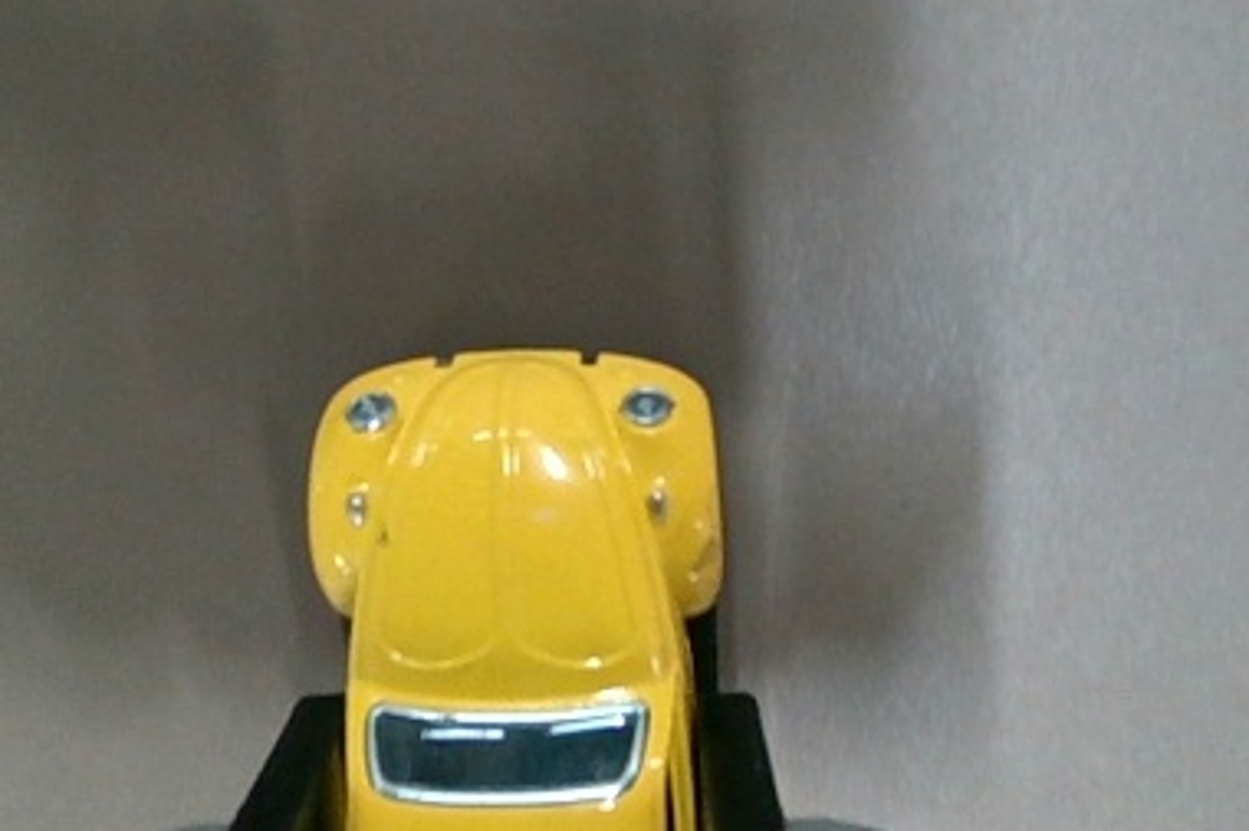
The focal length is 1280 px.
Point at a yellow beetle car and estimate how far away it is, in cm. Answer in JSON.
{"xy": [514, 507], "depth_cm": 12.7}
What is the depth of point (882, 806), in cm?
16.2
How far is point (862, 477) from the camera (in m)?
0.154
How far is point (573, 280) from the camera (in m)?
0.153
